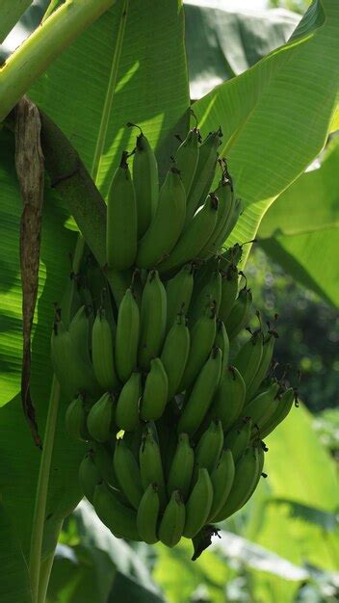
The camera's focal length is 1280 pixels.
### I'd like the distance from the camera to the green banana located at x=121, y=219. Answer in m. Just the number.
1.69

### I'd like the distance from the camera to the banana bunch located at x=167, y=355. Answer in m. Just the number.
1.67

### I'd like the distance from the camera to pixel x=179, y=289. Answer in m. Just the number.
1.71

### I'd like the distance from the camera to pixel x=100, y=490. Answer in m. Just the number.
1.70

### I'd like the distance from the camera to pixel x=23, y=509. Answer in m. Just the number.
1.96

### I'd like the distance from the camera to pixel x=258, y=73. Answer in m. Just the number.
2.04

### Work out how far the green banana located at x=121, y=219 is from pixel x=23, y=509. Answer in m. Just the number.
0.53

### What is the direct line distance between pixel x=179, y=289 and the banana bunch located at x=167, y=355? Answer in m. Just the number.
0.10

